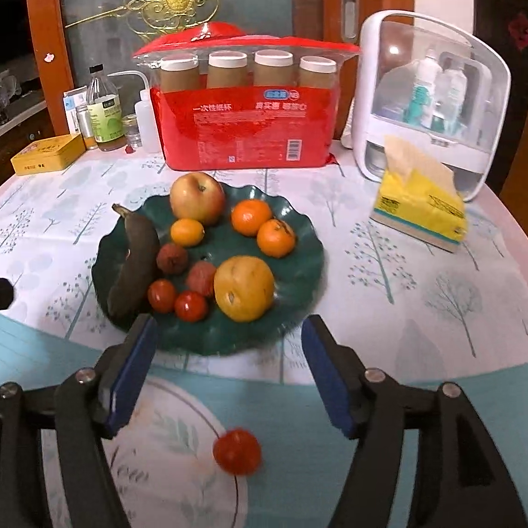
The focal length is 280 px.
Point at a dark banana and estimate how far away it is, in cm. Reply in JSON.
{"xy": [136, 265], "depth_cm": 26.3}
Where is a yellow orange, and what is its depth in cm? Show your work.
Location: (244, 281)
Edges: (244, 255), (244, 322)
Size in pixels = 322 - 255 = 67 px
Physical size ≈ 5.6 cm
Distance from the camera = focal length × physical size / size in pixels = 280 × 5.6 / 67 = 23.4 cm
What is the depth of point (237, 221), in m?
0.32
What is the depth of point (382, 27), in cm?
25.9
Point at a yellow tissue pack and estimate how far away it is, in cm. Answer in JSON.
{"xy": [420, 200], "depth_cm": 29.3}
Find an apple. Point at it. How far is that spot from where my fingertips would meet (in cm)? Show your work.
Where the fingertips would meet: pixel (231, 323), depth ≈ 12.9 cm
Apple: pixel (197, 198), depth ≈ 30.9 cm
Ahead = object depth - fingertip depth = 30.9 - 12.9 = 18.0 cm
Right of the fingertips ≈ -3.6 cm
Down from the fingertips ≈ -8.9 cm
Straight-line distance = √(ahead² + right² + down²) = √(18.0² + (-3.6)² + (-8.9)²) = 20.4 cm
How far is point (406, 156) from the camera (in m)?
0.31
